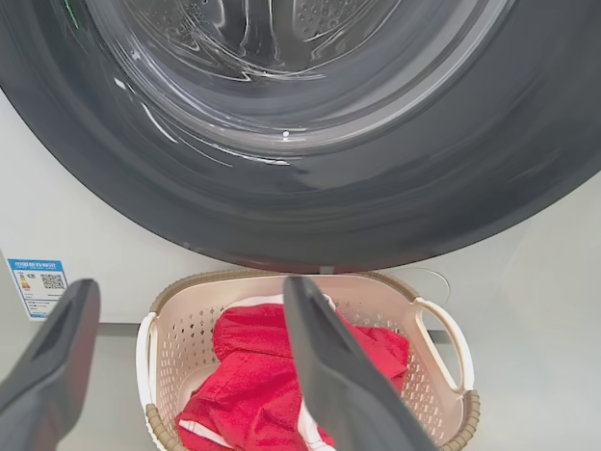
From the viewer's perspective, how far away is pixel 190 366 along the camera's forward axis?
0.423 metres

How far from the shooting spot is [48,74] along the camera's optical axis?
0.269 m

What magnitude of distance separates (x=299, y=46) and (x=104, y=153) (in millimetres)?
169

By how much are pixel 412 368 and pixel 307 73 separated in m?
0.261

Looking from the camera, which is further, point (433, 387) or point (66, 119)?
point (433, 387)

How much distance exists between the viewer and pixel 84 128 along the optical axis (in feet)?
0.968

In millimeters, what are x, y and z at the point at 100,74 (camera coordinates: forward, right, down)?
(293, -132, -102)

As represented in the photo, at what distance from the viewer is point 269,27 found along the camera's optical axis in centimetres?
35.2

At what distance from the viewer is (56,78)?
273mm

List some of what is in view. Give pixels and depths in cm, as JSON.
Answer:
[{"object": "big round washing machine door", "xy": [29, 93], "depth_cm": 27.0}]

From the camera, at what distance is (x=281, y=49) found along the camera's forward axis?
36.3 centimetres

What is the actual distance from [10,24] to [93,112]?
74 millimetres

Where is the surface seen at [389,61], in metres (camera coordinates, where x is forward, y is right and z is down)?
(0.367, 0.064, -0.122)

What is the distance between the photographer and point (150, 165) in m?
0.325

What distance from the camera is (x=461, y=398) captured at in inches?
14.62
